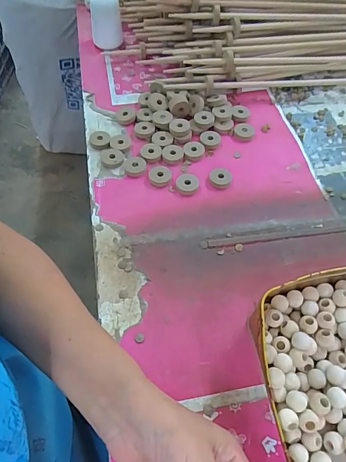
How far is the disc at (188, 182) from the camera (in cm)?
54.2
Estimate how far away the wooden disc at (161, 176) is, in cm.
55.4
